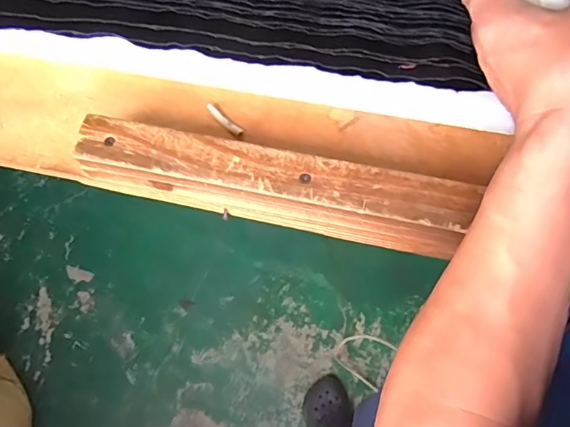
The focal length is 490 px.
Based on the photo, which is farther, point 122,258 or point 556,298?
point 122,258

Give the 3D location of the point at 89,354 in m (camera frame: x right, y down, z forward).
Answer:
(-0.536, 0.386, 1.328)

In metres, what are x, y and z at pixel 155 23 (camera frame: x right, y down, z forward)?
(-0.104, -0.152, 0.387)

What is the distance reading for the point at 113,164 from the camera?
1.188 ft

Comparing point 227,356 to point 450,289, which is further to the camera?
point 227,356

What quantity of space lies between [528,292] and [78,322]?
133.9 centimetres

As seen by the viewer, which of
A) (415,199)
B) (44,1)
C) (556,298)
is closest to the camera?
(556,298)

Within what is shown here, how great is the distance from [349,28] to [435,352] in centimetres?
25.5

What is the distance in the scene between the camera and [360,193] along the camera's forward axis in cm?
35.0

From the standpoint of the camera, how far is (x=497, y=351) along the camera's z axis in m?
0.24

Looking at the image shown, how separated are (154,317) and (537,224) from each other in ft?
4.12

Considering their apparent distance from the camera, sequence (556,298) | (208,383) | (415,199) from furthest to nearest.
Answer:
(208,383) → (415,199) → (556,298)

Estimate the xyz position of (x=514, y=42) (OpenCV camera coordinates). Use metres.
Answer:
(0.125, -0.093, 0.265)

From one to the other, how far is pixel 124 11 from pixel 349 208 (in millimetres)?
241

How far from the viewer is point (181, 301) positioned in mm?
1347

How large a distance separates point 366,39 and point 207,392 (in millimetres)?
1103

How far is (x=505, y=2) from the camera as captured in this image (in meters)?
0.28

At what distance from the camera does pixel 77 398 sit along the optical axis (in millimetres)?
1283

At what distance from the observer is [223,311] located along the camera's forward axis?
132.5 centimetres

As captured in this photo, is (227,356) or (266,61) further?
(227,356)

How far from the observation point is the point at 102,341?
1.34 metres

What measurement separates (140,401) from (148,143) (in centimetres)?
105.2

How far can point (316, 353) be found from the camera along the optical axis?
1.30 metres
